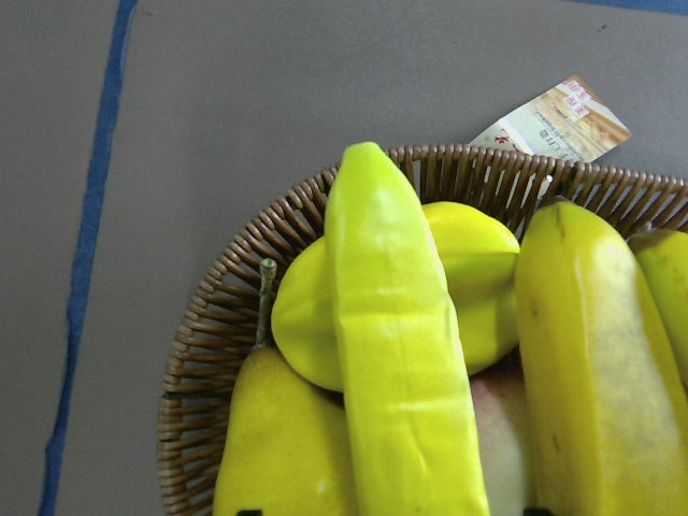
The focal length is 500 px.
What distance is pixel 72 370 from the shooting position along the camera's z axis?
9.58 inches

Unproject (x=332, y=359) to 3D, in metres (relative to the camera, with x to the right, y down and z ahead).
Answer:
(-0.004, 0.037, 0.176)

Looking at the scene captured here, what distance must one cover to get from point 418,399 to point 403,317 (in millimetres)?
21

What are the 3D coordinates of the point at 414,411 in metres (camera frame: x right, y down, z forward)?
(0.018, 0.040, 0.127)

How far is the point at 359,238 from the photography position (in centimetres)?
13.8

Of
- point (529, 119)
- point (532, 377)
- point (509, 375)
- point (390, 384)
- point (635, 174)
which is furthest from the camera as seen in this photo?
point (529, 119)

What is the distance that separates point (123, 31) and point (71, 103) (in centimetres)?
4.5

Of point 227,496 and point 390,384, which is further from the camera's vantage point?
point 227,496

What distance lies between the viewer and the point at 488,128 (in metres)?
0.245

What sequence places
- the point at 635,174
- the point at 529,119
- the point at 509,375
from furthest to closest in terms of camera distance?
the point at 529,119
the point at 635,174
the point at 509,375

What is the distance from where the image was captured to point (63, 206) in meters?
0.248

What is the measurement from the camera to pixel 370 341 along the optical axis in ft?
0.434

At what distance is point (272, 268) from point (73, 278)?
0.115 metres

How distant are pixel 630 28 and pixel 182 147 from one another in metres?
0.238

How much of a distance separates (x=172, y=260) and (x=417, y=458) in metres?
0.167

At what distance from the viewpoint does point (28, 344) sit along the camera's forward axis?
244 mm

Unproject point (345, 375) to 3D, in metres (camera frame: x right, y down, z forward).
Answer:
(0.000, 0.033, 0.135)

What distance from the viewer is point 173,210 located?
248mm

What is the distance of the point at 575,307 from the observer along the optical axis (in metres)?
0.146

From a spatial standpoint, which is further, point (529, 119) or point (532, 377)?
point (529, 119)

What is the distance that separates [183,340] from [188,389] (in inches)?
0.83

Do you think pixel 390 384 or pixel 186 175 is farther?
pixel 186 175

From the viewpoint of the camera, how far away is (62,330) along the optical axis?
0.803 feet
